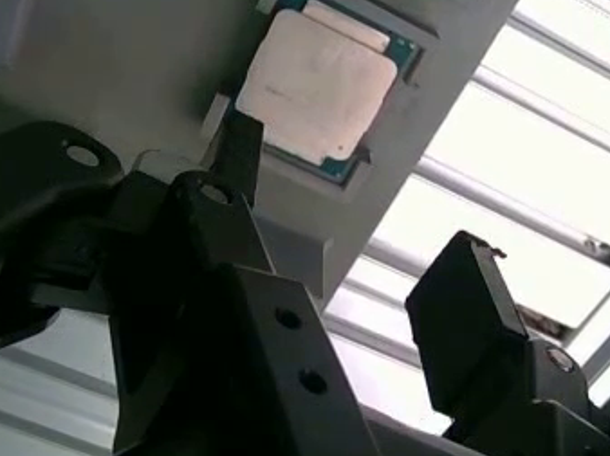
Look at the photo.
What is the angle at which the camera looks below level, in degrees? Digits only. 60
